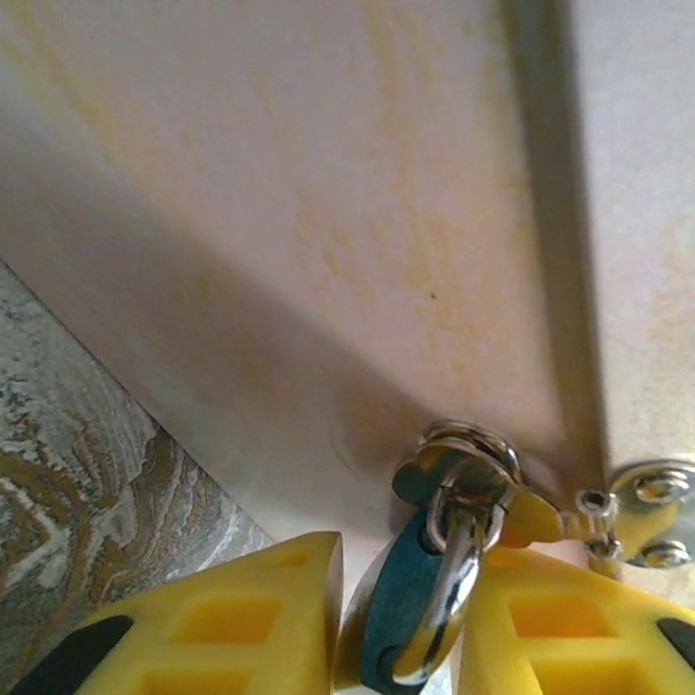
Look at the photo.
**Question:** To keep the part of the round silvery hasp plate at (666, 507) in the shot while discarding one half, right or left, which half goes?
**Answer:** left

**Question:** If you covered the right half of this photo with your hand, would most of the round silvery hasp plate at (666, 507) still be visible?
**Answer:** no

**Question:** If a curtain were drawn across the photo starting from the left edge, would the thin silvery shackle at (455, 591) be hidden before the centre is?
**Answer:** no

